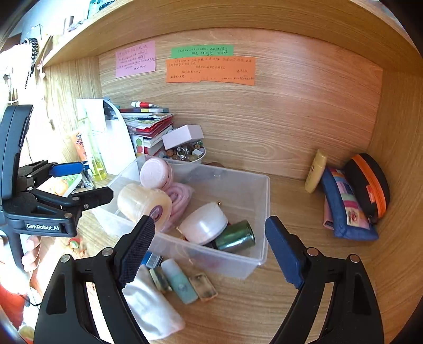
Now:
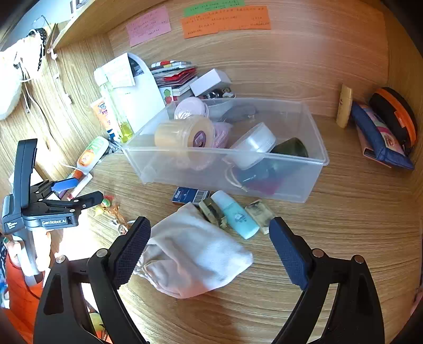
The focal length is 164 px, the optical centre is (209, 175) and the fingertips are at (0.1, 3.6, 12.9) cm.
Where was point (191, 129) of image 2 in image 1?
[148, 204]
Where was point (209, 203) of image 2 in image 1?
[158, 271]
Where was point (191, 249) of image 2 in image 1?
[139, 308]
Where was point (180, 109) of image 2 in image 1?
[146, 170]
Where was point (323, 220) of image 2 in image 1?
[259, 295]
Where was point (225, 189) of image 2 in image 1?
[175, 257]
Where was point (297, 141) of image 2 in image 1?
[248, 225]
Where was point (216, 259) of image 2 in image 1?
[157, 320]
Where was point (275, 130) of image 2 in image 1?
[234, 202]
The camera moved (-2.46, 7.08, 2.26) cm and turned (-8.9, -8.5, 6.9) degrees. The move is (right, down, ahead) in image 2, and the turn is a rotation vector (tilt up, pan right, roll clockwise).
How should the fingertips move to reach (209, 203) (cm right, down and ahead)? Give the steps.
In image 1: (158, 271)
Lens distortion: too large to triangulate
Depth ≈ 18.4 cm
Right of the camera = (x - centre x) × depth / focal length = (209 - 209) × 18.4 / 164 = 0.0 cm
Down from the camera = (y - centre y) × depth / focal length = (203 - 175) × 18.4 / 164 = 3.1 cm
Offset = (right, down, depth) - fingertips = (0.0, 3.1, 18.4) - (0.1, 3.6, 12.9) = (-0.1, -0.5, 5.5) cm
Between the fingers? no
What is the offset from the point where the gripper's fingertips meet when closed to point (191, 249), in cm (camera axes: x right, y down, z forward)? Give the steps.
In image 1: (139, 308)
Lens distortion: too large to triangulate
Depth ≈ 13.2 cm
Right of the camera ≈ -1.5 cm
Down from the camera ≈ 6.4 cm
Offset = (right, down, depth) - fingertips = (-1.5, 6.4, 13.2) - (0.1, 3.6, 12.9) = (-1.6, 2.8, 0.3) cm
Between the fingers? no
